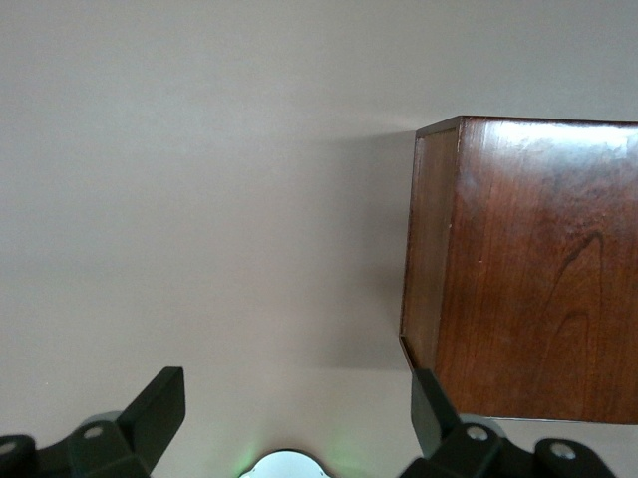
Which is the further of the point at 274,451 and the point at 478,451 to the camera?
the point at 274,451

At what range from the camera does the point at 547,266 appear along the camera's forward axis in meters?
0.42

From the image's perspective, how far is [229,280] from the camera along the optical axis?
0.65m

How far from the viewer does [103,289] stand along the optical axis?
66.0cm

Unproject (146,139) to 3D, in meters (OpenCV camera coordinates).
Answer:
(-0.279, -0.164, 0.608)

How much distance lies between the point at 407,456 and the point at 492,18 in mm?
744

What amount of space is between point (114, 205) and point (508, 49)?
0.66m

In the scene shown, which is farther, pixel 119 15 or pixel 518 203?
pixel 119 15

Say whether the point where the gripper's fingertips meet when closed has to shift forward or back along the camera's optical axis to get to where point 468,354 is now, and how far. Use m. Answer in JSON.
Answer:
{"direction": "forward", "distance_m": 0.275}

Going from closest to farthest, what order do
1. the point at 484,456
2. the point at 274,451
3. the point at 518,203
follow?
the point at 484,456
the point at 518,203
the point at 274,451

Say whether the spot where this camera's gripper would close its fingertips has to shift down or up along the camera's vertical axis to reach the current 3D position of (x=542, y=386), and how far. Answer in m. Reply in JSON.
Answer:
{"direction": "down", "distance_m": 0.105}

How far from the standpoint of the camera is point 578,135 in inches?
15.30

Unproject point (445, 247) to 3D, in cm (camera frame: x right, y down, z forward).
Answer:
(13.5, 0.5, 42.4)

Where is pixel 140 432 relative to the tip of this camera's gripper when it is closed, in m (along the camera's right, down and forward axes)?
(-0.047, -0.003, -0.044)

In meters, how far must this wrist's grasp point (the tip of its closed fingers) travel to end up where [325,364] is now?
0.53

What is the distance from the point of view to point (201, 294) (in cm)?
65.7

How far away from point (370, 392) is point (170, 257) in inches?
16.47

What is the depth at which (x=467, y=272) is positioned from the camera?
42.0 cm

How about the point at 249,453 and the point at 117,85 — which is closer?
the point at 117,85

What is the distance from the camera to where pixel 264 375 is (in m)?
0.68

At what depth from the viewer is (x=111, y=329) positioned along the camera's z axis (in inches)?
26.52

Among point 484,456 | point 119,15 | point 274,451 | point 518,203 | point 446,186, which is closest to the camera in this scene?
point 484,456

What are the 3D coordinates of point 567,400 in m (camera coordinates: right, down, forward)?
(0.288, 0.185, 0.448)

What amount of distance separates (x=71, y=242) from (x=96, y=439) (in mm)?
650

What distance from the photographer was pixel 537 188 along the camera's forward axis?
0.40 meters

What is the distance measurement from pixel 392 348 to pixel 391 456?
218 millimetres

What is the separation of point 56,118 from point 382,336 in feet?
2.09
